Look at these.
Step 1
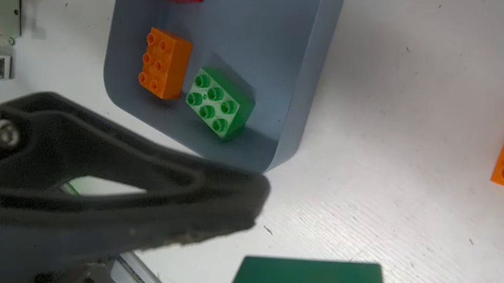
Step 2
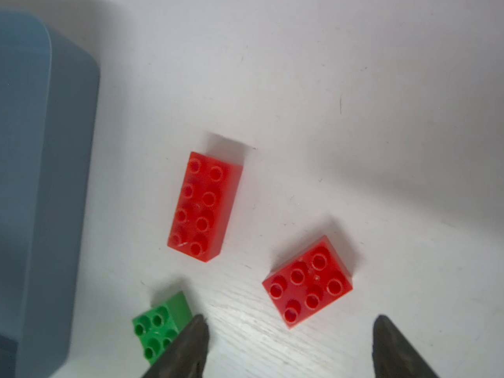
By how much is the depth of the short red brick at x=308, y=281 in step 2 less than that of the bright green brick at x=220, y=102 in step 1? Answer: 6.1 inches
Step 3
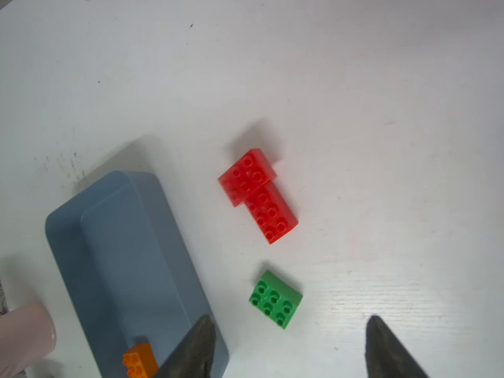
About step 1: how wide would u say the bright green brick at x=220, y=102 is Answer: ~1.4 inches
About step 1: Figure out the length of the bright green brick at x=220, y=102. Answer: ~2.1 inches
